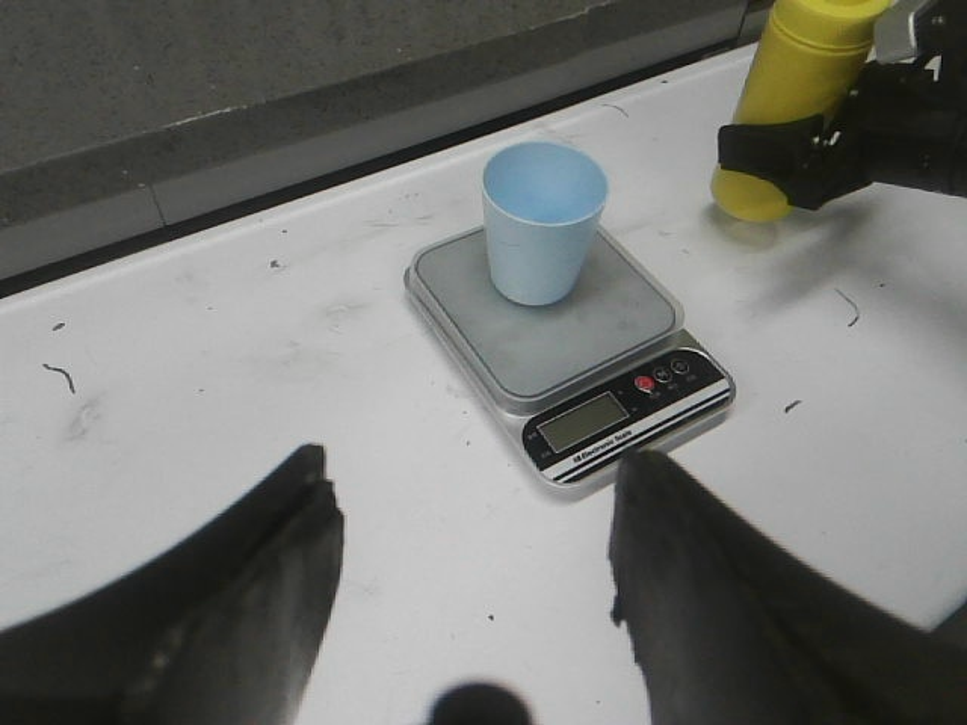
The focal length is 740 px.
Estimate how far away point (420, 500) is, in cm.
43.0
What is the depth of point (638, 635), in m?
0.106
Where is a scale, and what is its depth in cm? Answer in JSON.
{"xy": [593, 376], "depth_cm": 45.3}
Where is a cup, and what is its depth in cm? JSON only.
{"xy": [546, 189], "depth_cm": 46.9}
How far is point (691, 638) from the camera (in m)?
0.089
